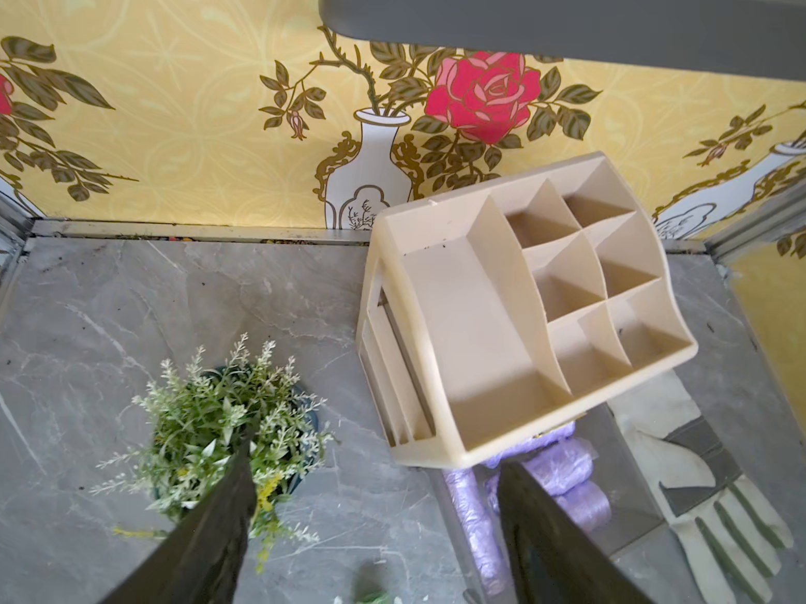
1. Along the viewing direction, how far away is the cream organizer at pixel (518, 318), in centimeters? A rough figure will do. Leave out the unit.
26
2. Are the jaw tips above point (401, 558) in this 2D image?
Yes
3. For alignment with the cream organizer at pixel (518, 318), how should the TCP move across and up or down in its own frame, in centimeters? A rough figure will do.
right by 11, down by 5
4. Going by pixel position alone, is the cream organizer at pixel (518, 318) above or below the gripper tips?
Above
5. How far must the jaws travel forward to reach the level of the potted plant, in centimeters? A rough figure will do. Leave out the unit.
14
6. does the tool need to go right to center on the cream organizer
Yes
